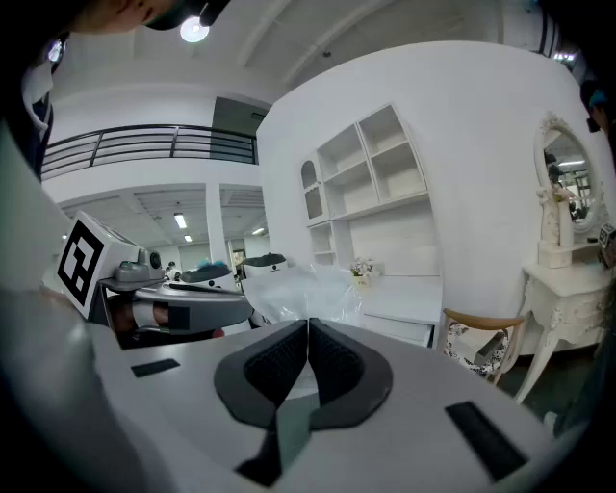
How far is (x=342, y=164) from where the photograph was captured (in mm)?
1201

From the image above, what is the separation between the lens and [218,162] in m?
1.969

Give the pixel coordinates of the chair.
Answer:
(481, 342)

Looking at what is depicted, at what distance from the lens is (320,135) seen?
1.309 m

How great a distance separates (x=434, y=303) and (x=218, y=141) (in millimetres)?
3539

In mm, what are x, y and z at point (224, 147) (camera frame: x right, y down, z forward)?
(-1566, -1863, 2189)

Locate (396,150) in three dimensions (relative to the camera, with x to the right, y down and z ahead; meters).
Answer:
(0.527, -0.582, 0.703)

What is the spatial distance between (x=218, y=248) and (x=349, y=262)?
70.27 inches

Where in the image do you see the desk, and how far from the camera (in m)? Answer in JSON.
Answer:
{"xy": [409, 299], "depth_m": 0.575}

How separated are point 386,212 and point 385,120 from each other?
0.671 m

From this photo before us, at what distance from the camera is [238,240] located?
407.3cm

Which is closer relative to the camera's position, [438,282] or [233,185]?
[438,282]

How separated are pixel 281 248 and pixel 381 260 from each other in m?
1.487

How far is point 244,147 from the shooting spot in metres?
2.413

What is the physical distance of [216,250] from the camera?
187.4 centimetres

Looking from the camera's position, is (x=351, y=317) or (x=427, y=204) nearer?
(x=351, y=317)

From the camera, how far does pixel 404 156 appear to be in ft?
2.497

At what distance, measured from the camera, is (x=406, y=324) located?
1.582 ft

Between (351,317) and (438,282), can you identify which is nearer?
(351,317)
